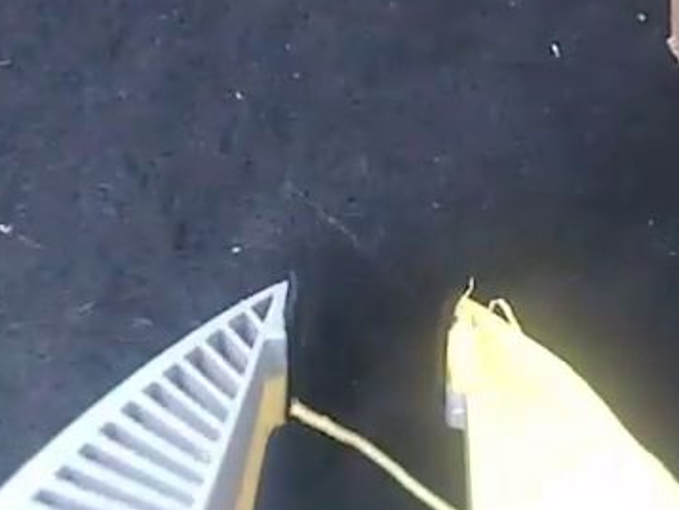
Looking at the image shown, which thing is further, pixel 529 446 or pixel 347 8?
pixel 347 8

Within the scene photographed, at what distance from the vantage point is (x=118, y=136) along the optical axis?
13.3 cm

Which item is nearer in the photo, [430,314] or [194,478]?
[194,478]

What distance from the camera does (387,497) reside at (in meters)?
0.14

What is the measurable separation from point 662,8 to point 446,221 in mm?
47

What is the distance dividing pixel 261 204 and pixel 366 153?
18 millimetres

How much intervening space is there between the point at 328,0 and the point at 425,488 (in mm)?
76

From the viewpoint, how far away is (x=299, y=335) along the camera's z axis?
0.439ft

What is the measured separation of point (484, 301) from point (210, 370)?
45mm

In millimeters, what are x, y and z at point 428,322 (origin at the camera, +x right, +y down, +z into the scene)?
(14, 10, 133)

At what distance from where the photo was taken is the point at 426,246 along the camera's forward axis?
133 millimetres

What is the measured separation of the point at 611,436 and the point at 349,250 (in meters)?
0.05

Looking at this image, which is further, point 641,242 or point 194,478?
point 641,242

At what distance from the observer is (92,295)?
134 mm

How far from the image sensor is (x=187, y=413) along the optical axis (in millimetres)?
102

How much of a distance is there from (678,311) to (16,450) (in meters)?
0.10

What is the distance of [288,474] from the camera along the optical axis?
0.14m

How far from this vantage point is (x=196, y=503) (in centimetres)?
8.9

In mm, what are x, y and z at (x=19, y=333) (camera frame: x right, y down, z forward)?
(-48, 12, 135)

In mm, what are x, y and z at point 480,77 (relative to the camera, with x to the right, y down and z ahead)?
(22, -27, 131)

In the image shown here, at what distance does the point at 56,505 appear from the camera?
0.09m
